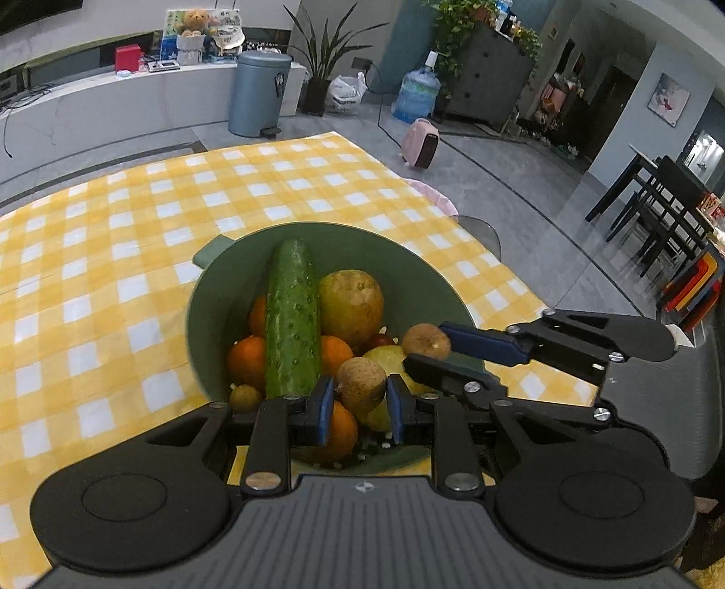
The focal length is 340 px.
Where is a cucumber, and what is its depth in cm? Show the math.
Position in the image: (292, 317)
Opposite edges: (264, 319), (319, 317)
Span in the image = √((319 − 264)² + (319 − 317)²) = 55 px
Real span ≈ 3.6 cm
Depth = focal length × real span / span in the image = 340 × 3.6 / 55 = 22.3 cm
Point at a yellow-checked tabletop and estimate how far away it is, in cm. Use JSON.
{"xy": [113, 254], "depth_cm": 27.5}
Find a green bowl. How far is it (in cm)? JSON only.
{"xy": [212, 290], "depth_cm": 20.8}
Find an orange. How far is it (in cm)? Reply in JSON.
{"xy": [339, 431], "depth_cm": 20.2}
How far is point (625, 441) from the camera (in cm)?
9.6
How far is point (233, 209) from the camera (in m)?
0.373
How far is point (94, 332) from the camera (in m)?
0.220
